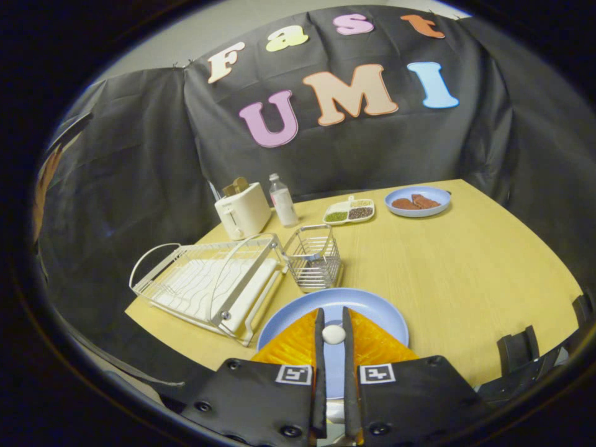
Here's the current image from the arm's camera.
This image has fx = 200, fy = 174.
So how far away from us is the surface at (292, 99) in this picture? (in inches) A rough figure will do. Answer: Maybe 30 inches.
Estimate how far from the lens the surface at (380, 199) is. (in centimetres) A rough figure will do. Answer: Maybe 65 centimetres.
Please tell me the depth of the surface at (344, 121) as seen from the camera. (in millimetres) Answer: It's about 741 millimetres away.
